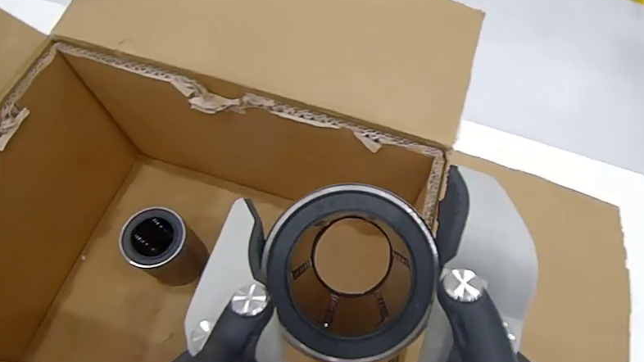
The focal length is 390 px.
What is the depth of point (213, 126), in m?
0.312
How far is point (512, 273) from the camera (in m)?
0.086
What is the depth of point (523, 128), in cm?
127.1
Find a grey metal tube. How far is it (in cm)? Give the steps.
Position in the image: (350, 346)
Opposite edges: (318, 189), (387, 358)
Span in the image = sqrt((387 - 318)**2 + (358 - 189)**2) = 183 px
Real span ~ 4.9 cm
Distance from the camera = focal length * real span / span in the image = 390 * 4.9 / 183 = 10.4 cm
